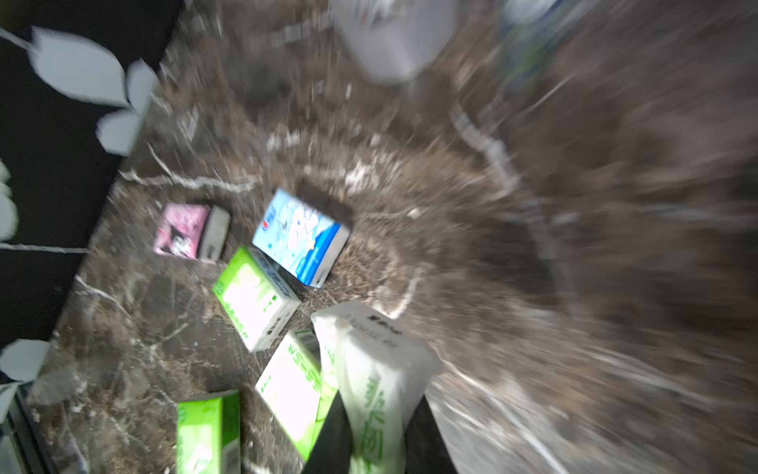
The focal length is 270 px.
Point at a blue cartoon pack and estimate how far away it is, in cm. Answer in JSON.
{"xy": [298, 236], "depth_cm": 22.2}
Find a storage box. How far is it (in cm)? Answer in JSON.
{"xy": [256, 297], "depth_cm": 22.8}
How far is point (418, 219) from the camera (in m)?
0.214
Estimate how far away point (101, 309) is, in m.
0.363
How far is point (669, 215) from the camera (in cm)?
15.6
